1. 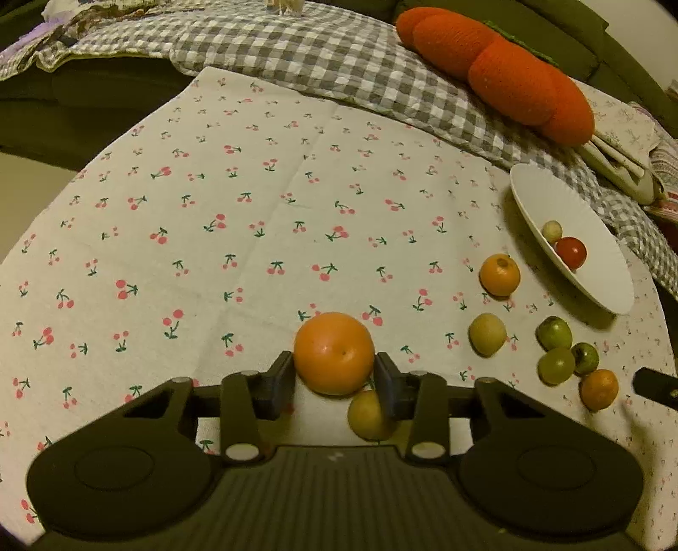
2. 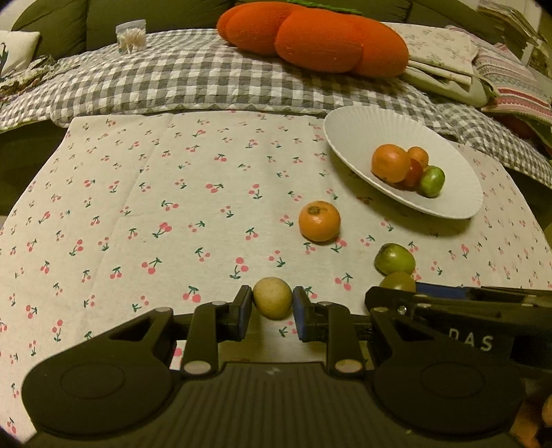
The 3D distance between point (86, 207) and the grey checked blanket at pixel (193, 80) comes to 9.3 inches.
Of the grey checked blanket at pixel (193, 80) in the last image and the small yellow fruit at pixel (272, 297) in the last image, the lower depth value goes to the small yellow fruit.
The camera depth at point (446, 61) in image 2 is 15.8 inches.
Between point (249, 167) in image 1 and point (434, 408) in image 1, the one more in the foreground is point (434, 408) in image 1.
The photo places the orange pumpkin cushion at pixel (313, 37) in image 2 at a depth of 11.0 inches.
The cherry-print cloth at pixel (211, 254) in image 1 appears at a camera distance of 7.6 inches.
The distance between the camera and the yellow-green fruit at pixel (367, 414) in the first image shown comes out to 5.7 inches.
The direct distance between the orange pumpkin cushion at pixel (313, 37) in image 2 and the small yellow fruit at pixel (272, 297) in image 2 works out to 13.4 inches.
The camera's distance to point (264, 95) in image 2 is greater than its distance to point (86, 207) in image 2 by 4.6 inches.
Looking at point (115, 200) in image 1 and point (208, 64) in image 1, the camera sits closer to point (115, 200) in image 1.
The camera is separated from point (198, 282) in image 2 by 7.2 inches.
